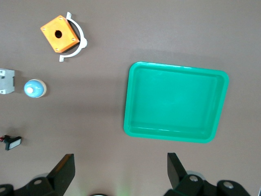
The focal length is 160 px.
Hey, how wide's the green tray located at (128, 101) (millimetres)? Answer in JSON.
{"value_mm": 330}
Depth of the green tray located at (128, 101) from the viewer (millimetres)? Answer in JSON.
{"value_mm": 530}
